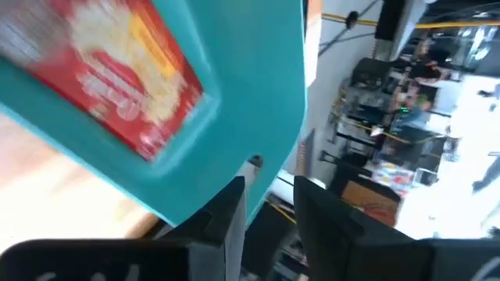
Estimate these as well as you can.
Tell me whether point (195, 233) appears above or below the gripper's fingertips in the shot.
below
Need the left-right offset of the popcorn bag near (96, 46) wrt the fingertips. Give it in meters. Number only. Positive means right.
-0.120
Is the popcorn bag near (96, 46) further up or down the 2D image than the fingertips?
up
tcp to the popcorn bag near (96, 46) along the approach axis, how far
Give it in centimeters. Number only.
9.6
